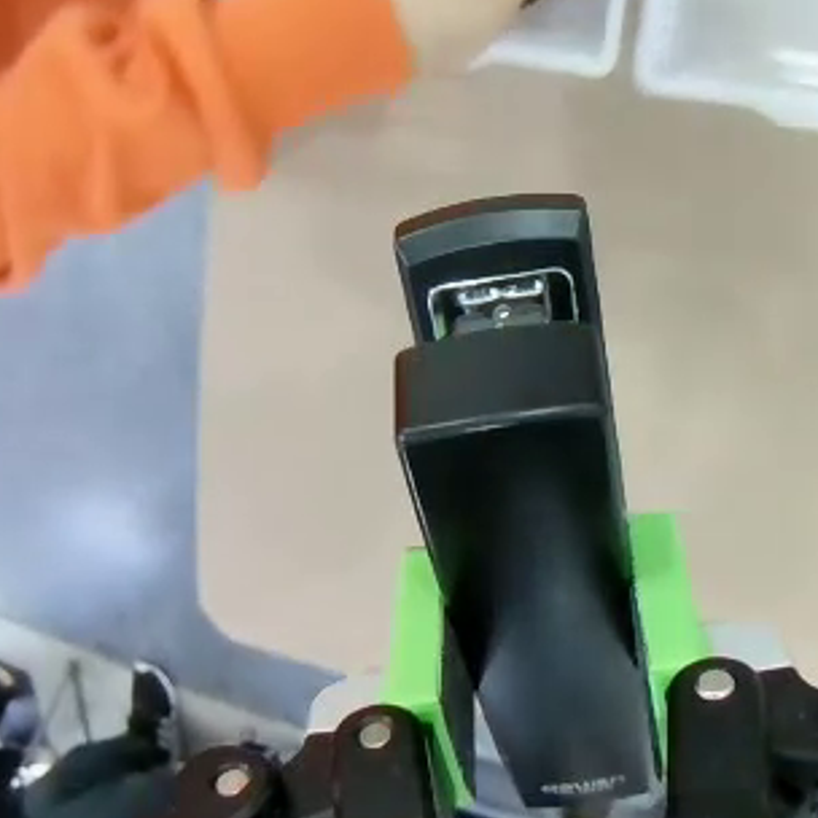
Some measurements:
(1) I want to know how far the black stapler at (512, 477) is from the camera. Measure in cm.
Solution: Roughly 11.8cm
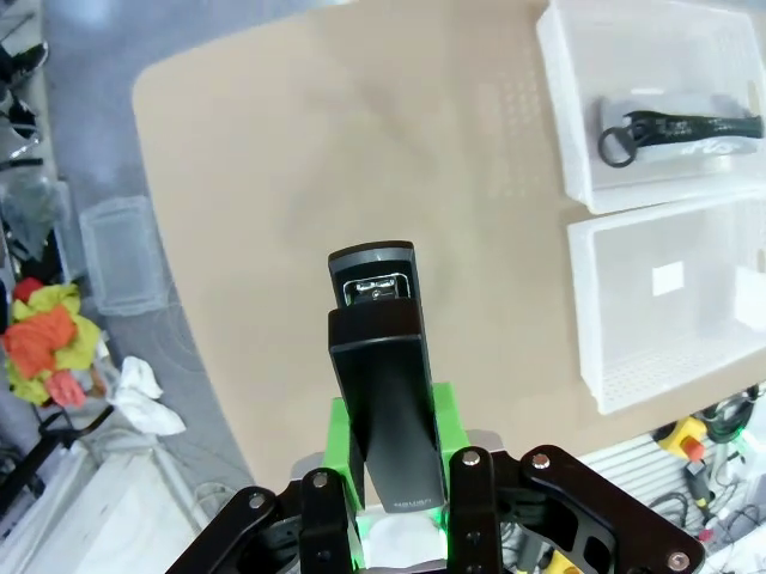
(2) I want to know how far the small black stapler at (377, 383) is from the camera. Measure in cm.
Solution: Roughly 12.2cm
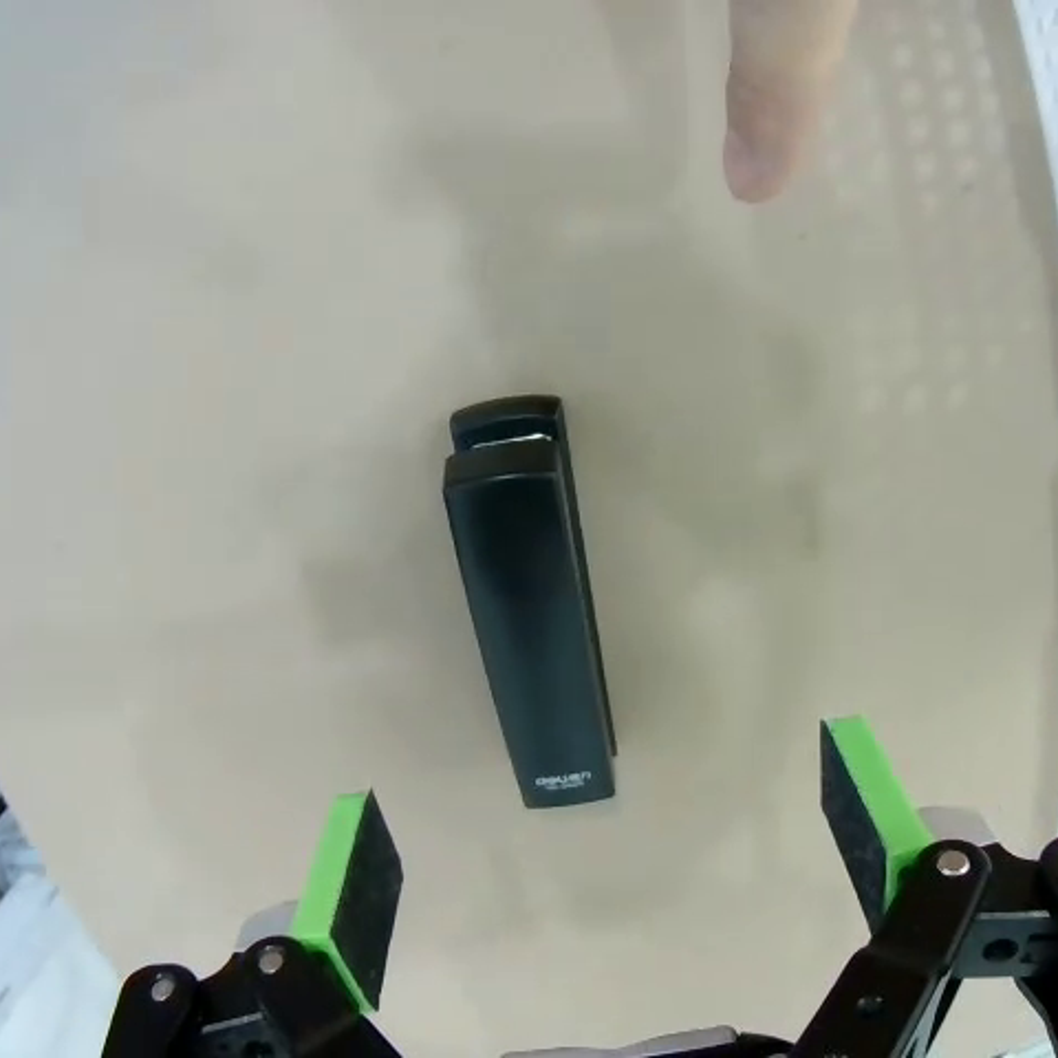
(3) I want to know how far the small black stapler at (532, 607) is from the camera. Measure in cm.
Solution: Roughly 19.3cm
